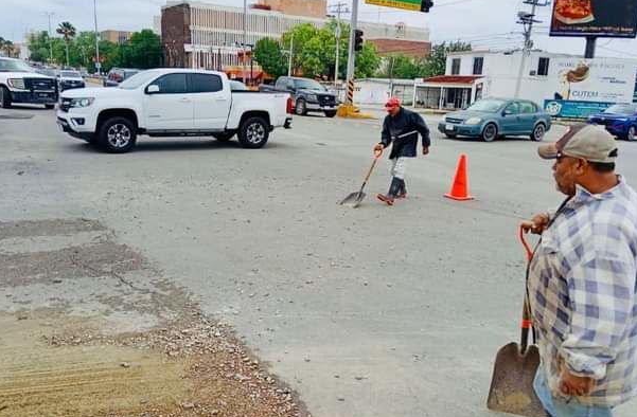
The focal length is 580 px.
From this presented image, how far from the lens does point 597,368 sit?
7.15 feet

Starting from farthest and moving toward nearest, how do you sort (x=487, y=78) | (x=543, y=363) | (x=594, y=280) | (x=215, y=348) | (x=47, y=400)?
1. (x=487, y=78)
2. (x=215, y=348)
3. (x=47, y=400)
4. (x=543, y=363)
5. (x=594, y=280)

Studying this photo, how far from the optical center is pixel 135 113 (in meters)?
12.9

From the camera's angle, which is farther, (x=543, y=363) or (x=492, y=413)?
(x=492, y=413)

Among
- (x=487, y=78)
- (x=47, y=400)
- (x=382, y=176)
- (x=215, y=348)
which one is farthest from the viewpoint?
(x=487, y=78)

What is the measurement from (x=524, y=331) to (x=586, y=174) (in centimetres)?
112

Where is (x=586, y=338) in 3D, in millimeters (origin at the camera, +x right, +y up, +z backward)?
(1009, -489, -2187)

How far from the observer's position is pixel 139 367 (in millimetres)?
3680

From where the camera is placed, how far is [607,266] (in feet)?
7.09

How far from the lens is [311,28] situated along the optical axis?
256 feet

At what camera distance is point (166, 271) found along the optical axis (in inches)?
219

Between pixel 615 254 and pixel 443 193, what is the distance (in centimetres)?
828

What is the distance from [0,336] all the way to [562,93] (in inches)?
2100

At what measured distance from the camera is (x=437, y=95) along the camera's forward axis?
198 ft

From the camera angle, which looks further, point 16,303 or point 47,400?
point 16,303

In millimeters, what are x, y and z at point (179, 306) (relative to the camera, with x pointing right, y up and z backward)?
(-1143, -806, -4731)

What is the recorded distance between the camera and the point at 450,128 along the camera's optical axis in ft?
69.5

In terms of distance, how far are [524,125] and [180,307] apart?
66.1 feet

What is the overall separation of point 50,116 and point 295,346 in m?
19.8

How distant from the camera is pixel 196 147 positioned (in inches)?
580

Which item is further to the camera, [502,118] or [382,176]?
[502,118]

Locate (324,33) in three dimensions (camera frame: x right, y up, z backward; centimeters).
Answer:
(83, 2336, -7664)

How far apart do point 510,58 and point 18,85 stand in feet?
143
